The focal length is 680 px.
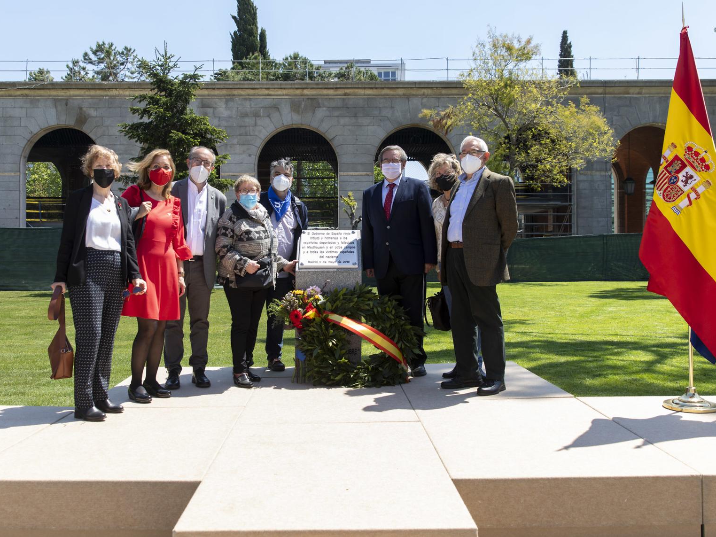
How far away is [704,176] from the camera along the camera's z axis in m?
5.29

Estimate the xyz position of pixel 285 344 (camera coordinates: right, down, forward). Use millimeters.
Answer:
(-1118, 1162, 10473)

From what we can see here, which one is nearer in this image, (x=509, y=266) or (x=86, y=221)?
(x=86, y=221)

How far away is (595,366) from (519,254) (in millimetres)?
18540

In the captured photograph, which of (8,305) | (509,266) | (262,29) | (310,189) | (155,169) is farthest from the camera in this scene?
(310,189)

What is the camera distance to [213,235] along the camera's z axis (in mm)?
6413

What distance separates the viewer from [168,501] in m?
3.58

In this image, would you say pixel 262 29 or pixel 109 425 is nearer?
pixel 109 425

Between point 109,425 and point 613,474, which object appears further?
point 109,425

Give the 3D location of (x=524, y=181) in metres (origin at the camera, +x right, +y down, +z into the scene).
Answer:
(7.00, -3.67, 29.15)

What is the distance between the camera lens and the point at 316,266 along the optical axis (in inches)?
270

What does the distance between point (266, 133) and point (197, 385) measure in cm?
2346

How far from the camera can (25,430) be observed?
465cm

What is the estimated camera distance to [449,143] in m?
28.7

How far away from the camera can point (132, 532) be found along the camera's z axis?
358cm

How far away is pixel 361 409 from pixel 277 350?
2.24m

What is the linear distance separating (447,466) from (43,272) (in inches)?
842

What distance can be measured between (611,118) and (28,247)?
77.1 feet

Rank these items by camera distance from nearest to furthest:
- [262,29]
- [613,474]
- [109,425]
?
[613,474]
[109,425]
[262,29]

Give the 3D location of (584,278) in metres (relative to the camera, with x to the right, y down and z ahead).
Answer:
(8.66, 0.38, 26.52)

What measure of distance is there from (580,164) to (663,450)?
24.0 meters

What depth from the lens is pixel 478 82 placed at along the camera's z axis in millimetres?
25515

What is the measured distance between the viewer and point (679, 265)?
5372mm
